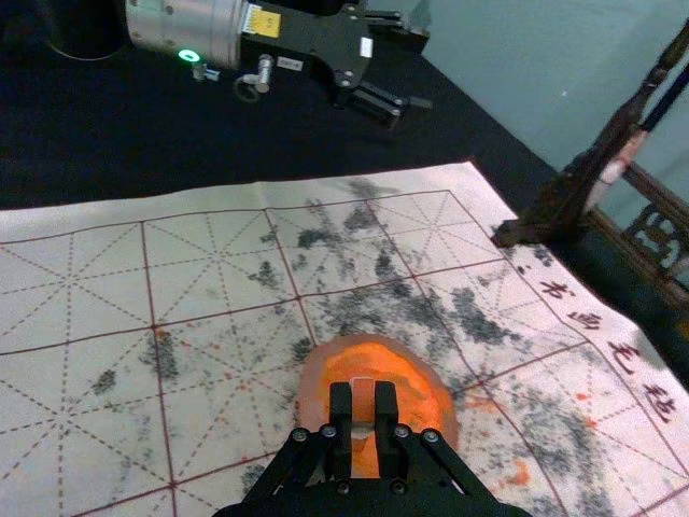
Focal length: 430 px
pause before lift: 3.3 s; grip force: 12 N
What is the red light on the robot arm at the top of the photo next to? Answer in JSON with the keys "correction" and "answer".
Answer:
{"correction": "The light is green, not red.", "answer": "It is on the silvery cylindrical part of the arm, next to a small cable connector."}
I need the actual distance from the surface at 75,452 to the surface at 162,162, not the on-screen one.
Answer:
26 cm
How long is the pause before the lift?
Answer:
The pause before the lift is 3.3 s.
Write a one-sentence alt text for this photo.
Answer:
A black gripper holds a small item over an orange-coated rounded piece on a stained, gridded calligraphy mat, with another robot arm in the background.
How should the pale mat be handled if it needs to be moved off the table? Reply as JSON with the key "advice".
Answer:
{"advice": "Clear away whatever is resting on it first, then lift it gently by its clean edges, keeping away from the stained areas."}
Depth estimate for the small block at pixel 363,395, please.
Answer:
15 cm
